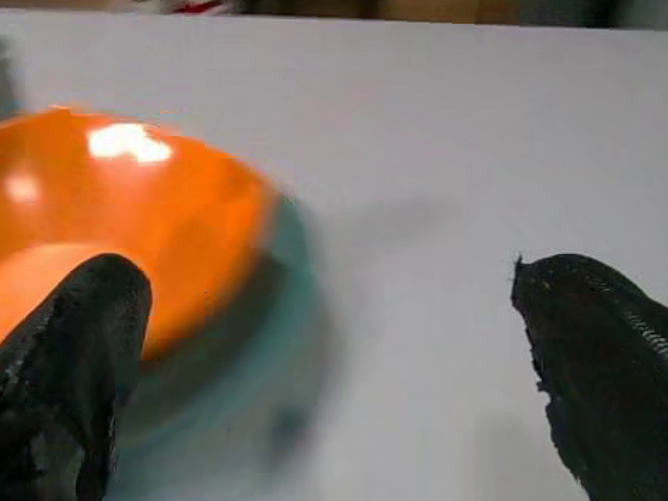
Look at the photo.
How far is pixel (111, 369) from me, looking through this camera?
Its depth is about 8 cm.
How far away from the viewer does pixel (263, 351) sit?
Somewhere near 24 cm.
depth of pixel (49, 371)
Roughly 6 cm from the viewpoint.
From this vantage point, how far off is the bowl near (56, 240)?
I'd say 27 cm.
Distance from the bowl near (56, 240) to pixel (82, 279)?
Approximately 22 cm.
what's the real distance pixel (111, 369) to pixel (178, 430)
I'd say 15 cm.
